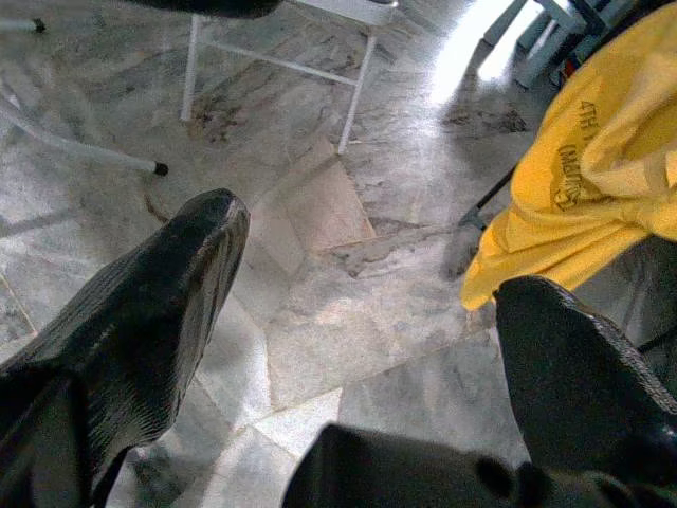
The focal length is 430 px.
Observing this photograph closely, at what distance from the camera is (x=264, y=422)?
0.765 meters

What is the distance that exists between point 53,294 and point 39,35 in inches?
23.68

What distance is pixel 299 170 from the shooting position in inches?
40.82

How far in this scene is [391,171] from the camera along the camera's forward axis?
115.8cm

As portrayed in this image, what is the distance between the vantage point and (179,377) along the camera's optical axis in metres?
0.068

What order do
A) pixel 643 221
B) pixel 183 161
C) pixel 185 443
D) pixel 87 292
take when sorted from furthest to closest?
1. pixel 183 161
2. pixel 185 443
3. pixel 643 221
4. pixel 87 292

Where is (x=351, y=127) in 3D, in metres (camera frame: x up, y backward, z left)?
(0.338, -1.187, -0.034)

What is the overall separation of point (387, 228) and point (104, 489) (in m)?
1.009

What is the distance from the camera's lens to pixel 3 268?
734 millimetres

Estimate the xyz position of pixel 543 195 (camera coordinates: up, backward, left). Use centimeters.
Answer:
(8.8, -69.6, -33.2)

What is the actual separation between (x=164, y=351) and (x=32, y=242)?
879mm

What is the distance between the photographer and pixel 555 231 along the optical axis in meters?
0.642

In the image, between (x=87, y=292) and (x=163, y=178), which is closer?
(x=87, y=292)

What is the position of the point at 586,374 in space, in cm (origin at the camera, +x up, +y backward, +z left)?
(-2.0, -6.9, -4.0)

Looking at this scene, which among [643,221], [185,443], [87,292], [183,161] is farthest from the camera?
[183,161]

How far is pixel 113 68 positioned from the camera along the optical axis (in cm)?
96.2

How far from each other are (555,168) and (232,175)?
64.8 centimetres

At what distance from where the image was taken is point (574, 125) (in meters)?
0.658

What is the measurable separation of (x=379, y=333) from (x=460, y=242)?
36.9cm

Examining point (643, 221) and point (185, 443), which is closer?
point (643, 221)

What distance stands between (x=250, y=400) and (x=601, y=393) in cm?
77.7

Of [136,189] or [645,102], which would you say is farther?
[136,189]

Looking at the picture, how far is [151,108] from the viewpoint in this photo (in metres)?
0.951
